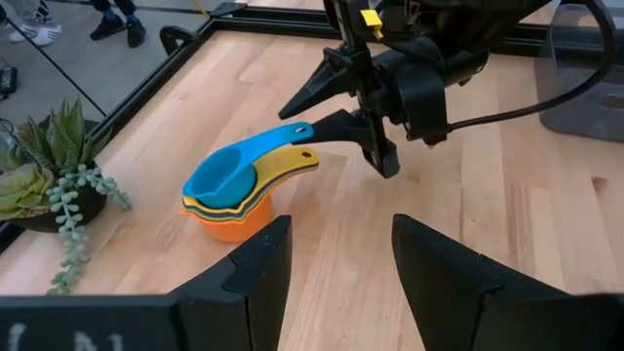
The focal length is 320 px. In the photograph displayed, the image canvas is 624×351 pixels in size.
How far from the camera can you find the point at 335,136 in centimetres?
31.1

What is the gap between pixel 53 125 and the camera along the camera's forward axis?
332 millimetres

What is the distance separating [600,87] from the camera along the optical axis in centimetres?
34.9

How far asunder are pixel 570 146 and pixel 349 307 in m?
0.35

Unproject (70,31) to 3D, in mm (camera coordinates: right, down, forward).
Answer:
(-2017, -1215, 2582)

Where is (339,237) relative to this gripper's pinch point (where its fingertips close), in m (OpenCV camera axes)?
(0.018, 0.045, 0.237)

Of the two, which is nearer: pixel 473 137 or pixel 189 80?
pixel 473 137

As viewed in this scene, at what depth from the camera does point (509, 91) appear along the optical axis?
1.545 ft

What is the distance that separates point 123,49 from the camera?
2.33 metres

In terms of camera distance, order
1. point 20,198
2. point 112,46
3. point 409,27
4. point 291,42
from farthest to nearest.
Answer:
point 112,46, point 291,42, point 20,198, point 409,27

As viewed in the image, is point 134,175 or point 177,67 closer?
point 134,175

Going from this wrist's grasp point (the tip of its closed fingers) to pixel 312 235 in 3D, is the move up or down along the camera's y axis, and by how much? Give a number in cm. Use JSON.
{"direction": "down", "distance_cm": 4.4}

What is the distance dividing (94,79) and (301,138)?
94.56 inches

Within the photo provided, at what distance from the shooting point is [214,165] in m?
0.34

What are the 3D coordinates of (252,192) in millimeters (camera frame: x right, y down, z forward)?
(-62, 14, 313)

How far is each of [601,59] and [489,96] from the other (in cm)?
19.4

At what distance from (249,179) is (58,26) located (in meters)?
3.39

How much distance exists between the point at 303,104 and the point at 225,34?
0.46 meters

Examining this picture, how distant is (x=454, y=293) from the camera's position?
69mm

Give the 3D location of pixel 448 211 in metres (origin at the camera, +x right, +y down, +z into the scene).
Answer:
(0.150, 0.037, 0.355)

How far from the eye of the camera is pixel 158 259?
1.141ft

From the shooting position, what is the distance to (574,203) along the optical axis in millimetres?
347

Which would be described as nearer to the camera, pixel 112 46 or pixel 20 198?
pixel 20 198

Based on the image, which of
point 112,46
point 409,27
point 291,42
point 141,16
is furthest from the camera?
point 141,16

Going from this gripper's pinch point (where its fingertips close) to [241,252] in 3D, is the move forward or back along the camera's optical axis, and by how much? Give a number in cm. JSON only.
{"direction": "back", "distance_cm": 3.3}

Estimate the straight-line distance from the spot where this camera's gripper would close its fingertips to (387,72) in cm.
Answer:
20.2

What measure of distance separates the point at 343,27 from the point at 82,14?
352.7 cm
